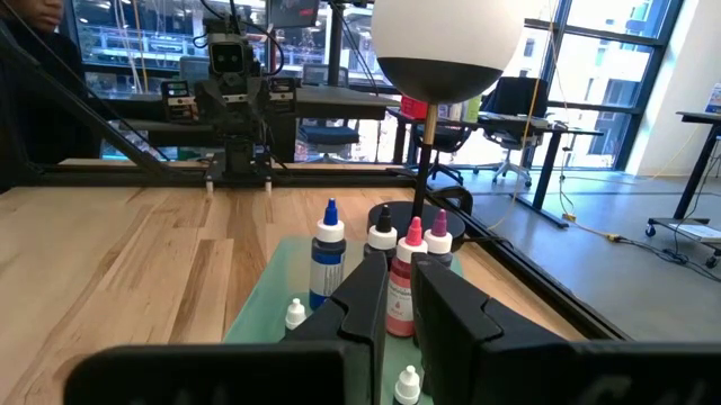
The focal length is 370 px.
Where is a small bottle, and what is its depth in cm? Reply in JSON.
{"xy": [381, 232], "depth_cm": 35.0}
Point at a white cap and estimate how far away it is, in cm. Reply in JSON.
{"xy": [409, 380], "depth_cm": 25.6}
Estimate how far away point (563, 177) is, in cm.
406.7
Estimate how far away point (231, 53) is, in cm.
51.6
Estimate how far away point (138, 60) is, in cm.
308.9
